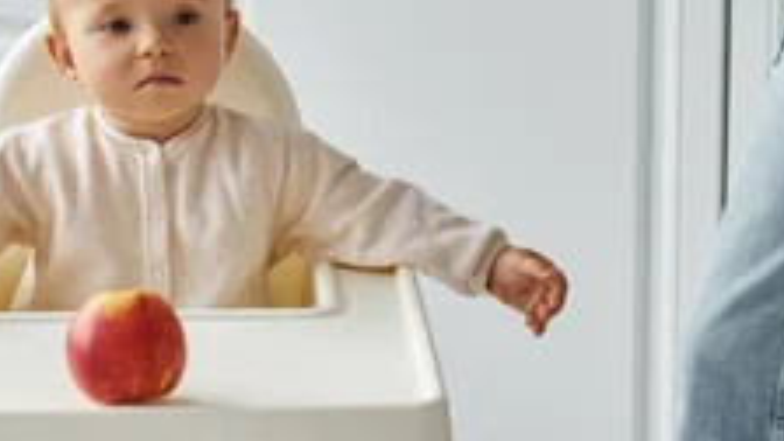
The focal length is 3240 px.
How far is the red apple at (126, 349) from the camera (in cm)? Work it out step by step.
Edge pixels: (64, 349), (186, 349)
Physical size ≈ 7.7 cm
Size in the image = 186 − 64 = 122 px
Distance from the camera = focal length × physical size ÷ size in the image = 3240 × 7.7 ÷ 122 = 204.5 cm
